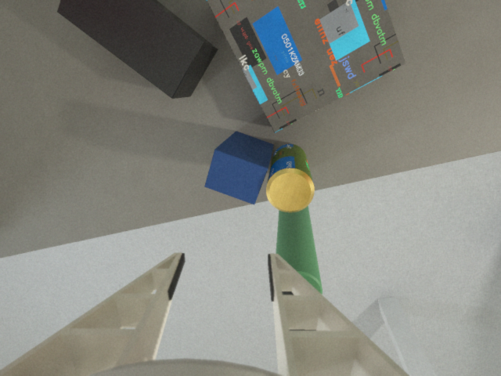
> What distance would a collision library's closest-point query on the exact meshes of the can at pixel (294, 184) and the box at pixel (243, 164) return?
0.5 cm
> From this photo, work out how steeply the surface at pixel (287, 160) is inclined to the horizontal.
90°
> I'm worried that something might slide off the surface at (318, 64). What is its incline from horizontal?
0°
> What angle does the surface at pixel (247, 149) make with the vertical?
0°
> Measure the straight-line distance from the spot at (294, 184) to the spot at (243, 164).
6.0 cm
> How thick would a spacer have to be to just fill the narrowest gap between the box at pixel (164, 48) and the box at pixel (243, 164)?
8.5 cm
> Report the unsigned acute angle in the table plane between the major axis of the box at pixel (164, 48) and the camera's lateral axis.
36°
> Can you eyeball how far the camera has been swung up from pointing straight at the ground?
23°
